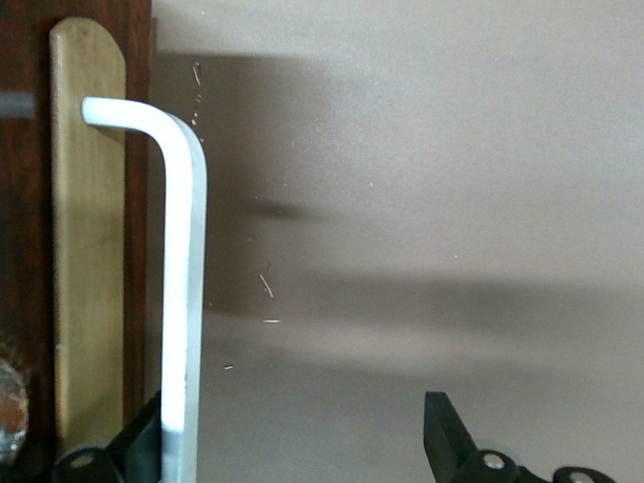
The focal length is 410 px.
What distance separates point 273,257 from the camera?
0.885ft

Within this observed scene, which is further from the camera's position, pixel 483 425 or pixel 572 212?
pixel 483 425

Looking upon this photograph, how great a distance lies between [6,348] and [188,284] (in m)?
0.055

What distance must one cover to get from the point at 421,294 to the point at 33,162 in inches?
8.27

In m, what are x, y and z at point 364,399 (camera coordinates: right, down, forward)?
(0.029, 0.107, 0.274)

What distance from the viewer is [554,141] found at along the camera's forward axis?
0.235m

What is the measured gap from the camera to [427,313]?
0.260 metres

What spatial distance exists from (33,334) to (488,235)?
0.229 m

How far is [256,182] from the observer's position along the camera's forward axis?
265 mm

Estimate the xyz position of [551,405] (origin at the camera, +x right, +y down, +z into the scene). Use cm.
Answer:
(14.8, 10.5, 25.6)

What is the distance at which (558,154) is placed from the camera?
236mm

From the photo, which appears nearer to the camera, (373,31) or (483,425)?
(373,31)

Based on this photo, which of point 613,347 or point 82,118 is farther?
point 613,347

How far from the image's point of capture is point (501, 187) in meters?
0.243

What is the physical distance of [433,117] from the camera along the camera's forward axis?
0.243 meters

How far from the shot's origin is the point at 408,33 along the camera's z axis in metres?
0.239

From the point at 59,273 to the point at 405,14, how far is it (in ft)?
0.731

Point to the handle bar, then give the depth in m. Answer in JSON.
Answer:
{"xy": [186, 285], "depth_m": 0.120}
